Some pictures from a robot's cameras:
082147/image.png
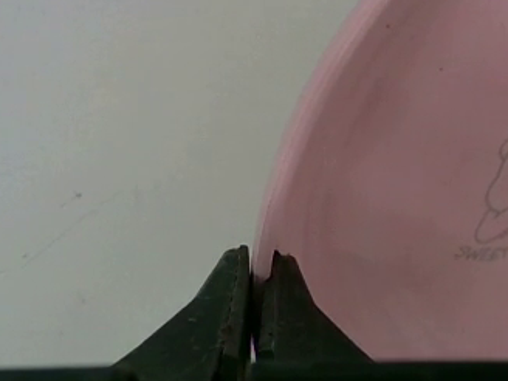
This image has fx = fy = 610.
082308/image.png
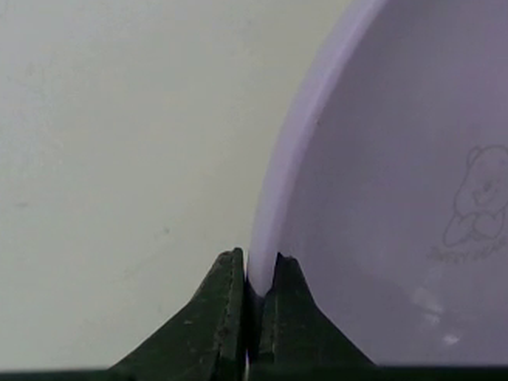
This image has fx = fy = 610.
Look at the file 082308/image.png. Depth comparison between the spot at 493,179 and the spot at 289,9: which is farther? the spot at 289,9
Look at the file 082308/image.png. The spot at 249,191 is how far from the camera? approximately 38.9 cm
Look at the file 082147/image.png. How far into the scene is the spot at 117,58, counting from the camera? approximately 23.7 cm
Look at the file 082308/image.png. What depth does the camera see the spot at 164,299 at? approximately 39.9 cm
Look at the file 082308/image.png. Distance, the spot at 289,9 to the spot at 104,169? approximately 13.8 cm
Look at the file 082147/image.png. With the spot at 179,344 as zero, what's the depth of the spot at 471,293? approximately 9.5 cm
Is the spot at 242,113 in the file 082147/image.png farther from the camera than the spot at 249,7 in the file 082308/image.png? no
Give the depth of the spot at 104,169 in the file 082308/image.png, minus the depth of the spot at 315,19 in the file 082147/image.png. 7.5 cm
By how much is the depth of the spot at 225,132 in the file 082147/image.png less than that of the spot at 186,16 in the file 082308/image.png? 4.6 cm
